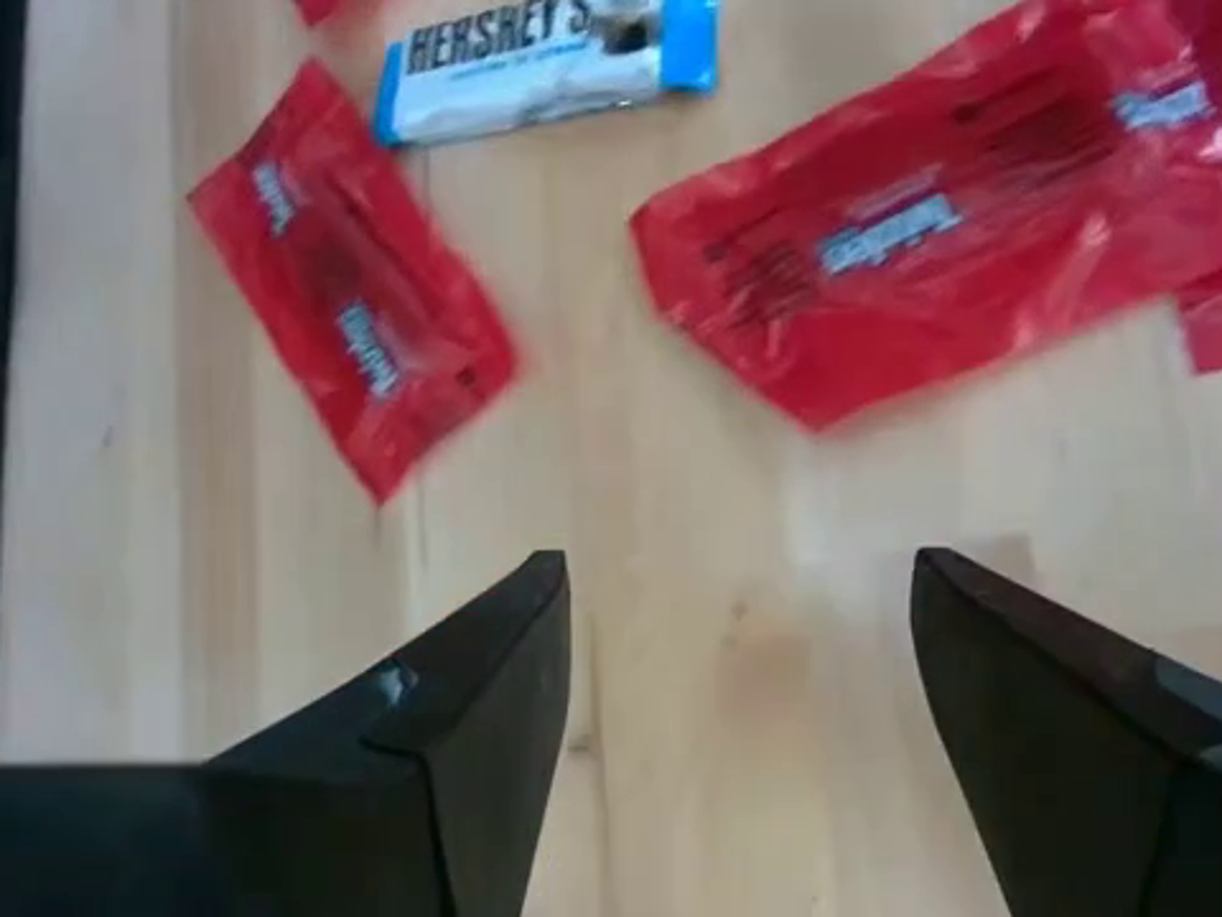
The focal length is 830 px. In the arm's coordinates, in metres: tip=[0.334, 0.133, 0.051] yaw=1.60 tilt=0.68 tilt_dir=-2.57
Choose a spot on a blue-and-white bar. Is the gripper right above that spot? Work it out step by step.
Blue-and-white bar: at (540, 72)
Going straight down, the gripper lands at: (854, 602)
Gap right in the image ≈ -0.063 m
Gap up in the image ≈ 0.119 m
Image right, in the arm's axes = (cos(yaw), sin(yaw)) = (cos(1.60), sin(1.60)) = (-0.029, 1.000)
Image up, in the arm's axes = (-sin(yaw), cos(yaw)) = (-1.000, -0.029)
Move = gap right · image right + gap up · image up = -0.063 · (-0.029, 1.000) + 0.119 · (-1.000, -0.029) = (-0.117, -0.066) m
Goal = tip + move = (0.334, 0.133) + (-0.117, -0.066) = (0.217, 0.067) m
Length of the move = √((-0.117)² + (-0.066)²) = 0.134 m
Lined up (within 0.02 m)? 0.134 ≥ 0.02, so no
